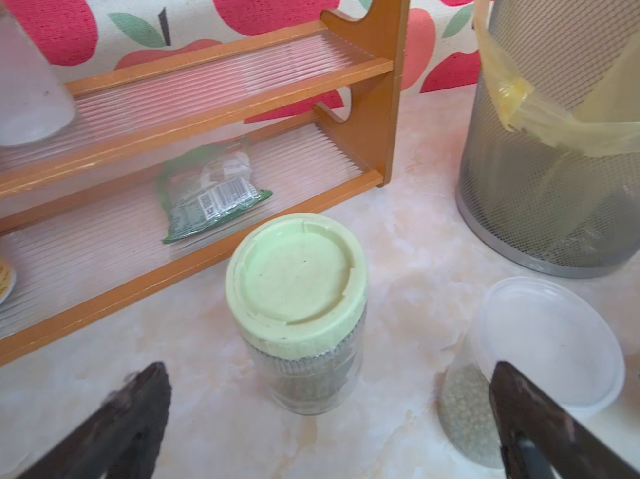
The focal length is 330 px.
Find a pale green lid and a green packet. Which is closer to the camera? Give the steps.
Pale green lid: at (296, 272), depth: about 18.6 cm
Green packet: at (205, 187), depth: about 37.0 cm
Comparison: 18.6 < 37.0
Answer: pale green lid
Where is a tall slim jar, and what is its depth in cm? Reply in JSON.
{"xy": [13, 99], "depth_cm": 23.3}
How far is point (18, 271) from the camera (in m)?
0.339
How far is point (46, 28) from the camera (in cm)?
40.6
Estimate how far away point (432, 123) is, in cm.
52.7
